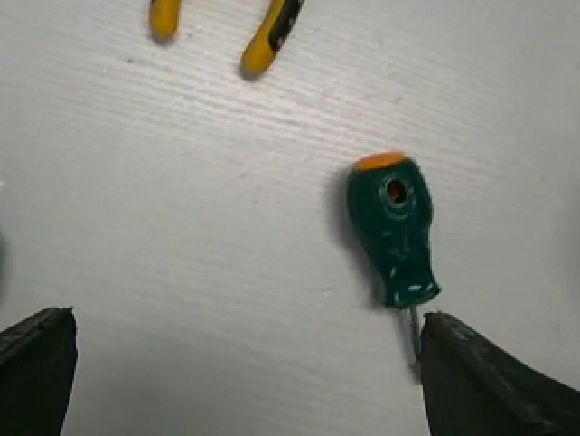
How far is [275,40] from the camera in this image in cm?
28.2

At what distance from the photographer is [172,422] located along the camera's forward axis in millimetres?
289

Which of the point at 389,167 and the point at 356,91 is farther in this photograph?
the point at 356,91

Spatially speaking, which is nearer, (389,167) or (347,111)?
(389,167)

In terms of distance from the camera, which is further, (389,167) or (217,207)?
(217,207)

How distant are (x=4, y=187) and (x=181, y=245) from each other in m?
0.074

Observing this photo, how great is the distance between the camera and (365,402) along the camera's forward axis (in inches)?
11.83

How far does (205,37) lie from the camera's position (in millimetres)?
291

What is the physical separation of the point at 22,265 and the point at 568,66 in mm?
245

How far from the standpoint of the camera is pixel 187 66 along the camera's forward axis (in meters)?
0.290

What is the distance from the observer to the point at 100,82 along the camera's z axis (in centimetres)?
28.6

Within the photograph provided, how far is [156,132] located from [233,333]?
88 millimetres

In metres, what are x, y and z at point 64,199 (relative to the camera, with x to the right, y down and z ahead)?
(-0.091, -0.007, 0.284)

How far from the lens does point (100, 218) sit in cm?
28.6

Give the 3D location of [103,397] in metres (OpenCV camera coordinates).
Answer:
(-0.076, 0.073, 0.286)

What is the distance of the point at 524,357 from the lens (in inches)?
12.23

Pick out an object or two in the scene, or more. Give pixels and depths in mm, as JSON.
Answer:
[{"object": "green-handled screwdriver", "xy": [392, 227], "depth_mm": 273}]

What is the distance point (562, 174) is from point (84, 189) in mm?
204
